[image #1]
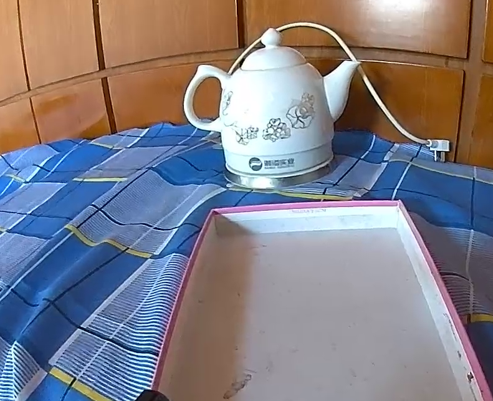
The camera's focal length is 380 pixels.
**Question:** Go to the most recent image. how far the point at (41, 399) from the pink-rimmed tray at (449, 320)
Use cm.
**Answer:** about 30.6 centimetres

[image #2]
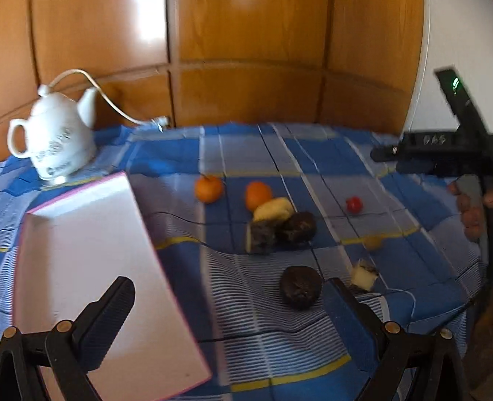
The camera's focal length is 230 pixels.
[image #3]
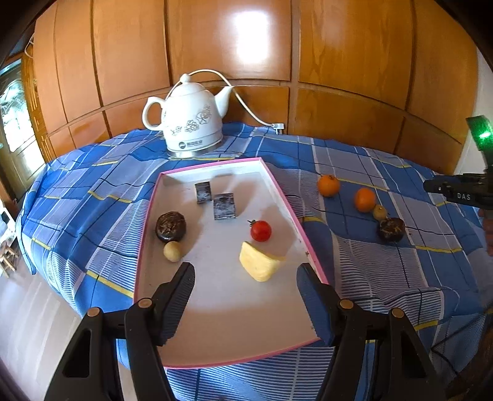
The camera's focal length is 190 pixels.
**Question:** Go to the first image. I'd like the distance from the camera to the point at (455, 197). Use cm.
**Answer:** about 41.8 centimetres

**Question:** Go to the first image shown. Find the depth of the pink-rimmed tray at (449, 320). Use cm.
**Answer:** about 21.6 centimetres

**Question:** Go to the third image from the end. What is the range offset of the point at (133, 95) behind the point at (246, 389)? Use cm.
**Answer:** about 61.8 centimetres

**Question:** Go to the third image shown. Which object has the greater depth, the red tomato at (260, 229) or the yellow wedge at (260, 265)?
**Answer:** the red tomato

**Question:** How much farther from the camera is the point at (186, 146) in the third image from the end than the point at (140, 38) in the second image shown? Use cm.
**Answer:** 31.2 centimetres

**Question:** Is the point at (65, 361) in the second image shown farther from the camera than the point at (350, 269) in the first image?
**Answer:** no

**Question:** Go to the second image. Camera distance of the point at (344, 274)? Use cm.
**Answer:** about 23.3 centimetres

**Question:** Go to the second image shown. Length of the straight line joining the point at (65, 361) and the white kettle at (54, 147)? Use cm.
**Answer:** about 41.8 centimetres

